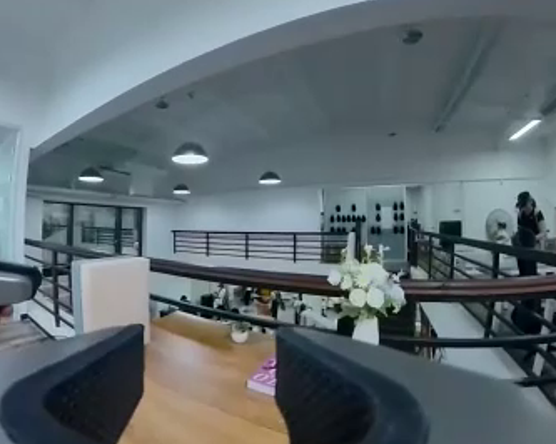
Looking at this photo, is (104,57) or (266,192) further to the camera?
(266,192)

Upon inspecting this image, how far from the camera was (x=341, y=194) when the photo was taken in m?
6.83

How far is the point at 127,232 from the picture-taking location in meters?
6.12

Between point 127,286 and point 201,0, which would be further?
point 201,0

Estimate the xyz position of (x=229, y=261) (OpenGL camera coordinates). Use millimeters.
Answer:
(-1322, -1113, -6945)

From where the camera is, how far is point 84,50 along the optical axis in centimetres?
167.1

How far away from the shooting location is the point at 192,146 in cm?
307.1

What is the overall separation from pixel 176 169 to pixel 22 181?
4.44 meters

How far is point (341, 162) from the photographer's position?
563.2cm

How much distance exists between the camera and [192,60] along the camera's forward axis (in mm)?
1186

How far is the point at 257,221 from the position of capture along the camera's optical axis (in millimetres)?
6735

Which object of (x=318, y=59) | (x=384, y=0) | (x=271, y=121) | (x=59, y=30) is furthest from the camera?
(x=271, y=121)

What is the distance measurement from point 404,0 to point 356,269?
3.712ft

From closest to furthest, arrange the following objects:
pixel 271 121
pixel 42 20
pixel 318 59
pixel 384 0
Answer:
1. pixel 384 0
2. pixel 42 20
3. pixel 318 59
4. pixel 271 121

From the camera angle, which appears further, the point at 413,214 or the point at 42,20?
the point at 413,214

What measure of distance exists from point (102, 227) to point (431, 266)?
7.30 metres

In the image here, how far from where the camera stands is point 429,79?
3.47 metres

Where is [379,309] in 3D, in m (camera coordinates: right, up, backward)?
(0.241, -0.202, -0.584)

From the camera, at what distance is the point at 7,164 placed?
6.267 ft

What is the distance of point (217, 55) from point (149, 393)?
4.953ft

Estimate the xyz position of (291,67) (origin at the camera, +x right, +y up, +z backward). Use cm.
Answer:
(27.1, 213.5, -321.8)

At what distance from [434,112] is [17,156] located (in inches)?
264.11

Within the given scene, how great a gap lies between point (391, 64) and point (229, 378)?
13.191 ft
